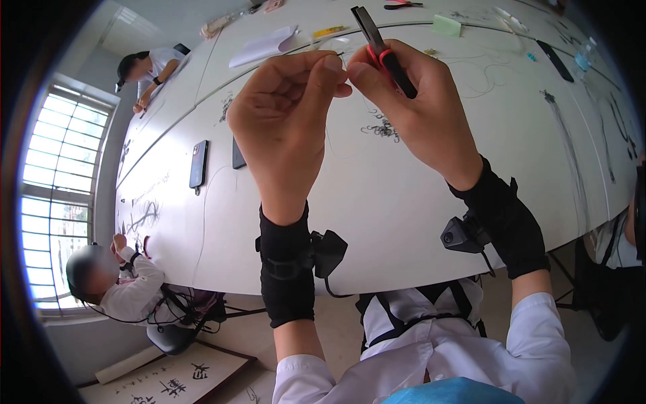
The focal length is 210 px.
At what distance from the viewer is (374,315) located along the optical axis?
1.567ft

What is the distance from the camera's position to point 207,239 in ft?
1.470

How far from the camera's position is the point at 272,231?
0.631 feet

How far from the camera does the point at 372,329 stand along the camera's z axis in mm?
476

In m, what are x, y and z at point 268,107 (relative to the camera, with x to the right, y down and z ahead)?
(-0.046, -0.072, 0.123)

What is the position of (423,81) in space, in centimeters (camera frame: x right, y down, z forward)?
(6.2, -9.3, 11.5)

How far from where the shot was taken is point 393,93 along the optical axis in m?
0.121

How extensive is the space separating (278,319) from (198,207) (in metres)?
0.382

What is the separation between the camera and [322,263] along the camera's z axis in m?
0.240

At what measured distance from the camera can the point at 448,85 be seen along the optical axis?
0.113 m

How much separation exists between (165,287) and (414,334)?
37.23 inches

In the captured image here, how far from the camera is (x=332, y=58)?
4.44 inches

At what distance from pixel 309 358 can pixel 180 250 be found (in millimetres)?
514

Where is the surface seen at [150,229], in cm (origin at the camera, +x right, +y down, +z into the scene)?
(-73.9, 6.5, 56.9)

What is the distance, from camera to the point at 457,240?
18.7cm
